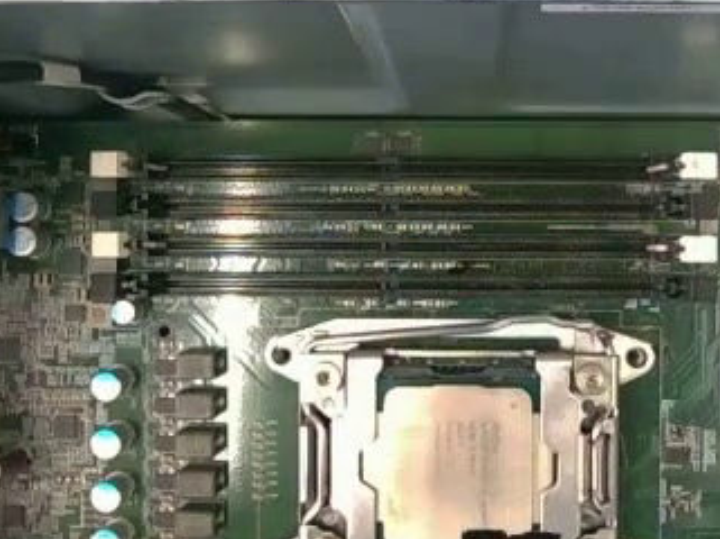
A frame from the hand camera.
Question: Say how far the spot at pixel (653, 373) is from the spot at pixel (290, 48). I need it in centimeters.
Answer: Straight line: 13.0 cm.

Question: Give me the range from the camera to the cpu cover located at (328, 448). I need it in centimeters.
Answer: Maybe 23.7 cm.

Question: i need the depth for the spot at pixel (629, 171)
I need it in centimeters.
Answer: Roughly 22.7 cm from the viewpoint.

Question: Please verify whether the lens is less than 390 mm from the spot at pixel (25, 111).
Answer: Yes

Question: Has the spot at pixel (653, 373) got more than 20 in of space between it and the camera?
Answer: No

